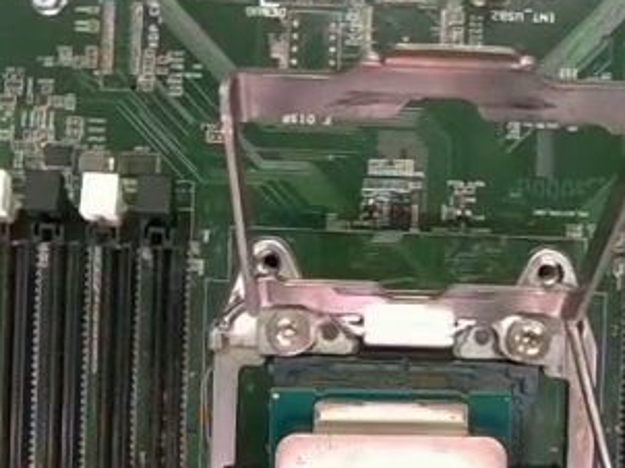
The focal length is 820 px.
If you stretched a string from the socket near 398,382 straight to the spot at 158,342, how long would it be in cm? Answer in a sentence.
My estimate is 4.8cm.
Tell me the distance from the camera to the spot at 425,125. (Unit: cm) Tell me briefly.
About 16.4cm from the camera.
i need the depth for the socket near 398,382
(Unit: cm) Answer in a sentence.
The depth is 15.8cm.
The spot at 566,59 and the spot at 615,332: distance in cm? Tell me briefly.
Around 5.6cm.
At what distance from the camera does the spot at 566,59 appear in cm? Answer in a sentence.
It's roughly 16.2cm from the lens.
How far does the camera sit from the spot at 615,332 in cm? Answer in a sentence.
The spot at 615,332 sits about 16.3cm away.
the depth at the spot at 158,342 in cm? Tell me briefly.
Estimated at 16.7cm.
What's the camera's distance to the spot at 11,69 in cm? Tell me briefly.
Approximately 16.7cm.
